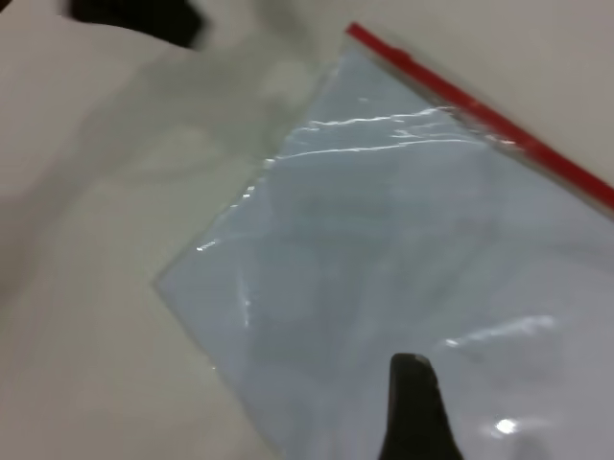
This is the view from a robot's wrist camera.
range to the bag at (432, 259) ... 33 cm
point (315, 270) distance from lens ... 36 cm
viewer distance to point (301, 300) ... 36 cm
depth to point (567, 121) ... 33 cm
farthest of point (393, 326) and point (124, 218) ... point (124, 218)
viewer distance to point (334, 275) ... 36 cm
the bag at (432, 259) to point (124, 218) straight line ... 24 cm
lens-to-point (290, 212) distance ... 39 cm
